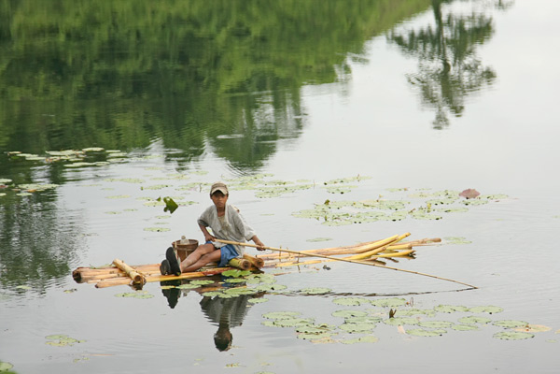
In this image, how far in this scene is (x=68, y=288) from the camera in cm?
1787

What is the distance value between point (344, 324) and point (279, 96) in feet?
92.5

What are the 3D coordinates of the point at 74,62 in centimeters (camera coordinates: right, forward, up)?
(-617, 5731, 374)

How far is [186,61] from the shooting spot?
57094 millimetres

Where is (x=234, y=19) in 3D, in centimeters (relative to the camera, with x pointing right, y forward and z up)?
(-180, 7600, 666)

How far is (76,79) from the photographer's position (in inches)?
1997

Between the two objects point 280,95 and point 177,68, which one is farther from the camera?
point 177,68

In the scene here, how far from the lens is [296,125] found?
119 feet

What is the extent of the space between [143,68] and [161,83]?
5.46 meters

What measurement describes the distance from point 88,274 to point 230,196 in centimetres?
692

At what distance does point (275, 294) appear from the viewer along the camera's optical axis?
1714 cm

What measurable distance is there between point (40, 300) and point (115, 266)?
177 cm

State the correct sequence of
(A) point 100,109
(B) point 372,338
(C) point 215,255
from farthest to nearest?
(A) point 100,109
(C) point 215,255
(B) point 372,338

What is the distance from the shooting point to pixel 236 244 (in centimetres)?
1836

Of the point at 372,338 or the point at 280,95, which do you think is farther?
the point at 280,95

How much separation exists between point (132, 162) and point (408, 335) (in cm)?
1585

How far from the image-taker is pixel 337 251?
19.5 meters

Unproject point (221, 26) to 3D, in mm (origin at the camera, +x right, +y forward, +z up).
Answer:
(-2220, 72750, 6092)

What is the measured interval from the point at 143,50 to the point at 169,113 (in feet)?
69.0

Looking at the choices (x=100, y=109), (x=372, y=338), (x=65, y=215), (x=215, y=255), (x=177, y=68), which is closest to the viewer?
(x=372, y=338)

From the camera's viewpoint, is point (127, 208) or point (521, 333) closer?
point (521, 333)

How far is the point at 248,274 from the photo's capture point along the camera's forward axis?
1830cm

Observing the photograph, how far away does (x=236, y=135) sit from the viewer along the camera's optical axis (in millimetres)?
34406
